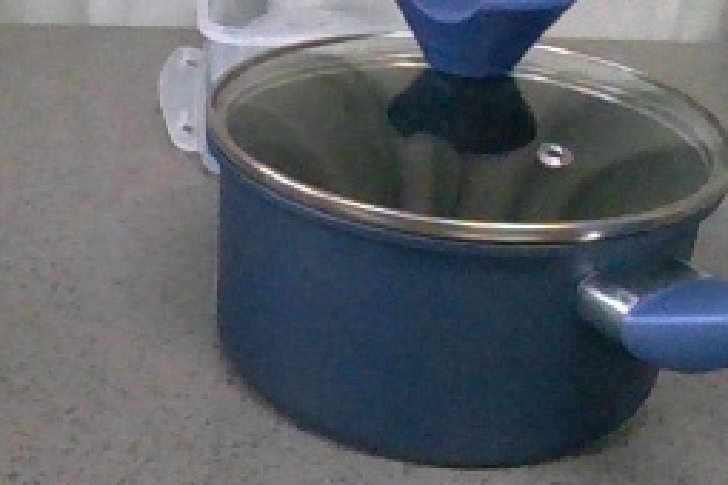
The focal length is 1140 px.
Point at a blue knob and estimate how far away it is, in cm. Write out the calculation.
Position in the image: (475, 21)
Edges: (403, 14), (560, 14)
Span in pixels = 560 - 403 = 157 px
Physical span ≈ 4.7 cm
Distance from the camera = focal length × physical span / span in pixels = 1140 × 4.7 / 157 = 34.1 cm
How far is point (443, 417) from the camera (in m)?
0.35
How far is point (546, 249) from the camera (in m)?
0.31
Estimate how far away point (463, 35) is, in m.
0.35
